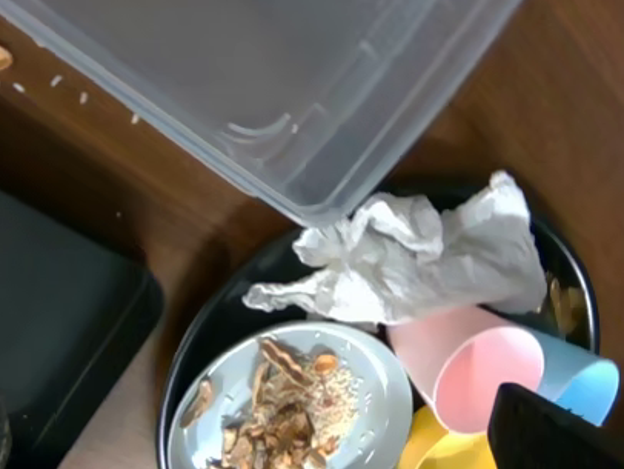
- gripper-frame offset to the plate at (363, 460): Right by 3.5 in, down by 10.5 in and forward by 8.3 in.
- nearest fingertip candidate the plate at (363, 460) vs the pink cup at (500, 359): The pink cup.
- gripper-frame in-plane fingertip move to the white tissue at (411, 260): Right by 4.0 in and down by 3.3 in.
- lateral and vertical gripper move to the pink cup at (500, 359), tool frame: Right by 6.5 in and down by 5.8 in.
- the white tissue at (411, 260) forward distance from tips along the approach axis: 8.4 in.
